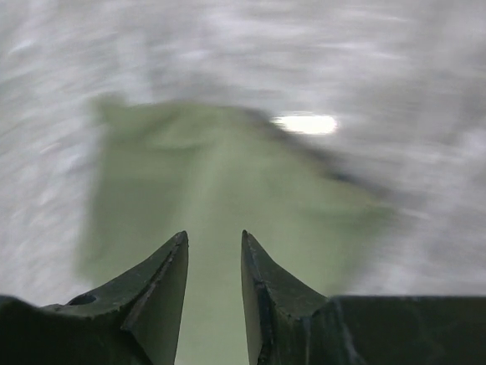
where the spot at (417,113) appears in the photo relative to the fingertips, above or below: Above
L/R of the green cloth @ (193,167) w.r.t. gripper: Left
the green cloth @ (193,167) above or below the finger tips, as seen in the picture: Above
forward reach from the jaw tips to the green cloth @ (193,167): 12.7 cm
